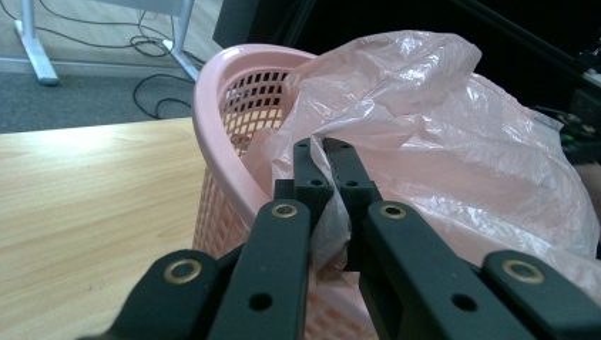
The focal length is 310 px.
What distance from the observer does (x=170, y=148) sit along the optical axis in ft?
1.59

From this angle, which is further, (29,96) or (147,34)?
(147,34)

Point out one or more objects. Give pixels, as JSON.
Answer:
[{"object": "thin pink plastic bag", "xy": [439, 133]}, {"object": "pink perforated basket", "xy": [234, 141]}]

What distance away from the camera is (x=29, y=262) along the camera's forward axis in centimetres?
29.1

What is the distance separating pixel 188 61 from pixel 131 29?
0.46 m

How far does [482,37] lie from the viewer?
3.617ft

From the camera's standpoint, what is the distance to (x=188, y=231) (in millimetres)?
392

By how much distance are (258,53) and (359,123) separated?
5.23 inches

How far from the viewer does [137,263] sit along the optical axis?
334 millimetres

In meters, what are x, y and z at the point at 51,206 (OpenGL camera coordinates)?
(-0.273, -0.041, -0.337)

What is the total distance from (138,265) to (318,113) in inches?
11.30

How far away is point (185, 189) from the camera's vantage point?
0.44 metres

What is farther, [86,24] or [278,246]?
[86,24]

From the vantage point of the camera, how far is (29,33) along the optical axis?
1.44 meters

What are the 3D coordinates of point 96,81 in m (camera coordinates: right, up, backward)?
(-0.994, 0.430, -1.489)

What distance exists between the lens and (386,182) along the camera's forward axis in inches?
5.74

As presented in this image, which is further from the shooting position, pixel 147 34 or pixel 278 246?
pixel 147 34

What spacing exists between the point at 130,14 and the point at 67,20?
1.511 feet
